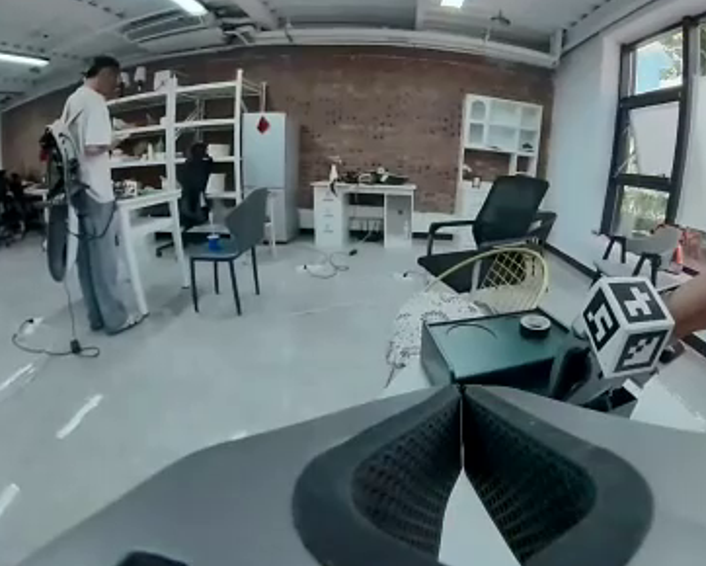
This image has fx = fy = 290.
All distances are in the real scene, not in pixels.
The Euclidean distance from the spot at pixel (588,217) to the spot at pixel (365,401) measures 10.5 ft.
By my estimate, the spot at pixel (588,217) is 8.7 ft from the camera.
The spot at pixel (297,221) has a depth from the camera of 14.2 ft.
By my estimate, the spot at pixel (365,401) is 4.7 ft from the camera.
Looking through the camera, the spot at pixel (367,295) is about 8.2 ft away.
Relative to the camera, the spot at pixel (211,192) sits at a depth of 12.6 ft.
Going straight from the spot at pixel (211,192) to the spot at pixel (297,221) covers 4.0 ft.
